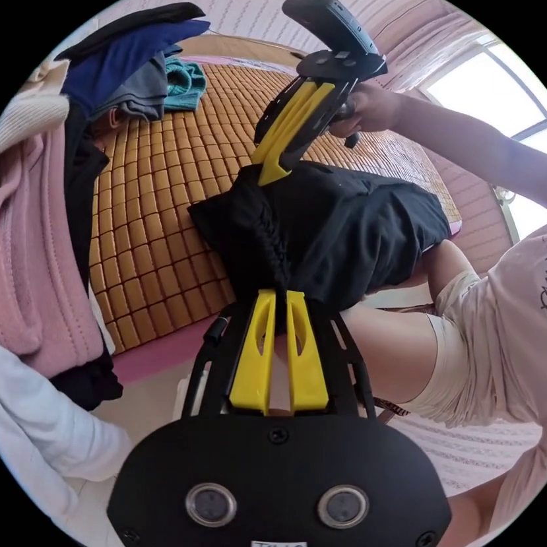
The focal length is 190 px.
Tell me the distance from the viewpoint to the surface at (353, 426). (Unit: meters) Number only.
0.041
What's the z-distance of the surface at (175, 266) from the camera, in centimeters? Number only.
22.0
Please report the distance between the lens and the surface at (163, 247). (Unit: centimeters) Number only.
21.9
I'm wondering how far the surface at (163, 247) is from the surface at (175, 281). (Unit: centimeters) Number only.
4.8
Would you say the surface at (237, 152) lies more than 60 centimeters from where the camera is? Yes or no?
no
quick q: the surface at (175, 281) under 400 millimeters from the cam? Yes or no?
yes
